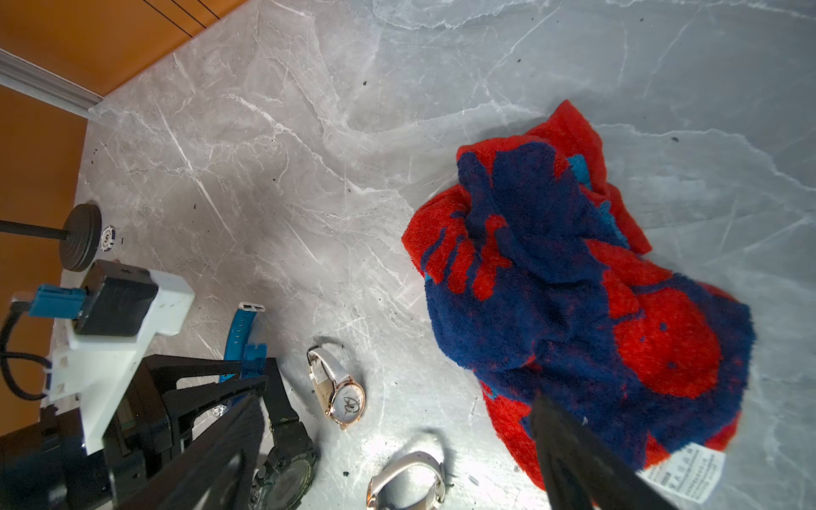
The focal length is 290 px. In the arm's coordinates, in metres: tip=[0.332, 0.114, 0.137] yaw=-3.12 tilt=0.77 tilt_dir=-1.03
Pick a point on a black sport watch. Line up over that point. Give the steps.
Black sport watch: pixel (287, 468)
Spot straight below the gripper: (460, 367)
Gap right in the image ≈ -0.144 m
Gap up in the image ≈ -0.085 m
Image right, in the arm's axes = (cos(yaw), sin(yaw)) = (cos(-3.12), sin(-3.12)) = (-1.000, -0.022)
Image up, in the arm's axes = (-sin(yaw), cos(yaw)) = (0.022, -1.000)
Move = gap right × image right + gap up × image up = -0.144 × (-1.000, -0.022) + (-0.085) × (0.022, -1.000) = (0.142, 0.088) m
Goal = tip + move = (0.332, 0.114) + (0.142, 0.088) = (0.474, 0.202) m
Length of the move = √(0.142² + 0.088²) = 0.167 m
Lined up before the move (within 0.02 m)? 0.167 ≥ 0.02, so no
